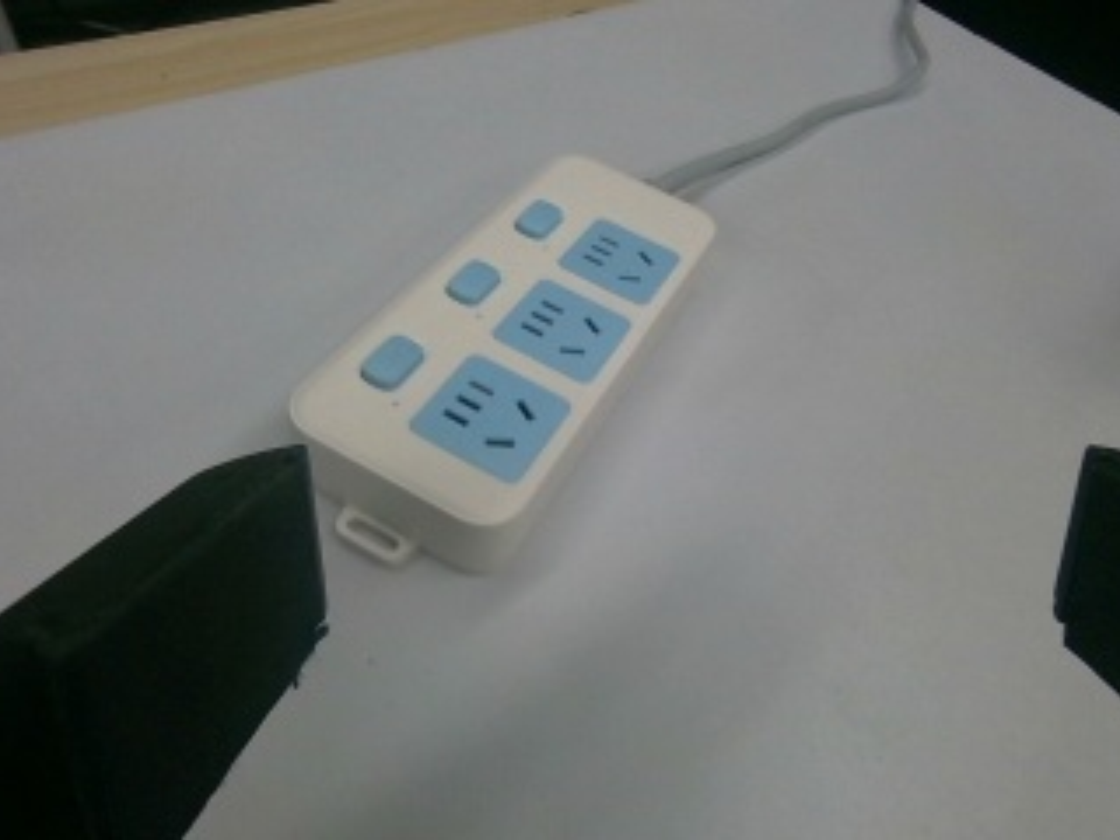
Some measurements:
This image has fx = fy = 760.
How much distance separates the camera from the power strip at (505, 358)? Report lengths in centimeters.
22.6 centimetres
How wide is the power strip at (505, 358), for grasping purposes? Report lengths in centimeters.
7.2 centimetres
